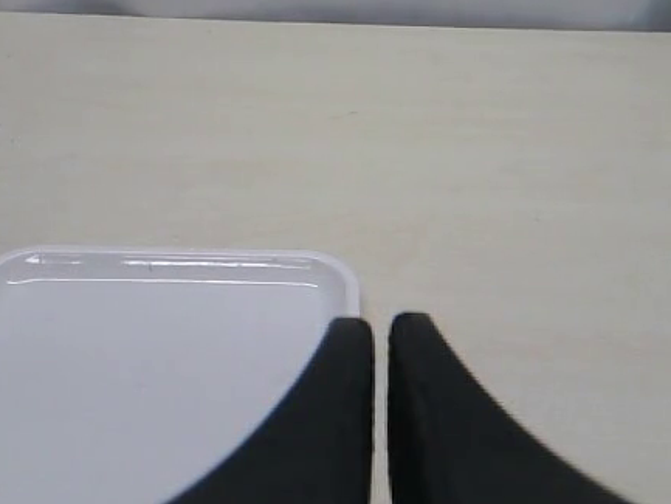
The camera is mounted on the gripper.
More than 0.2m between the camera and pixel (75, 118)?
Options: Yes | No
Yes
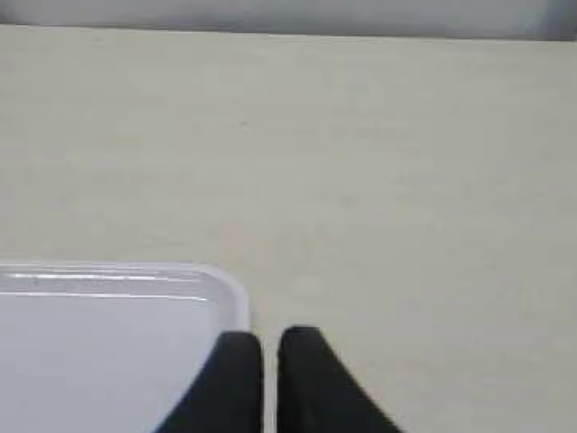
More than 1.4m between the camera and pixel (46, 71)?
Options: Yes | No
No
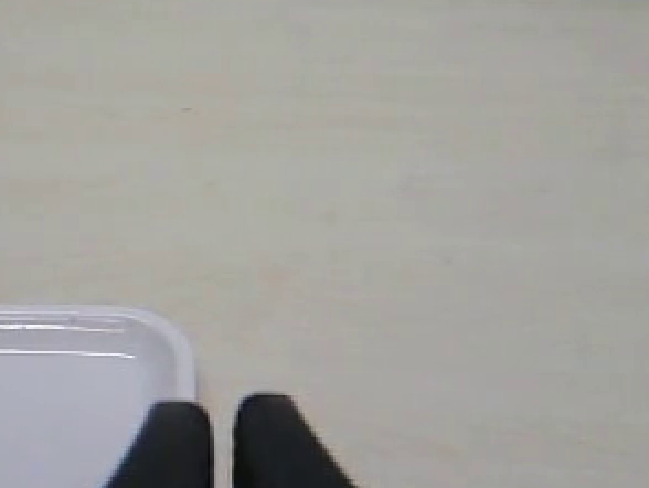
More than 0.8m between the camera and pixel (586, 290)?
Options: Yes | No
No
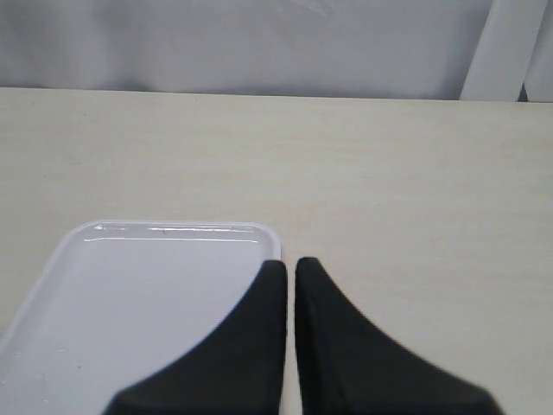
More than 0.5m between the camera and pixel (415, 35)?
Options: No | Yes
Yes
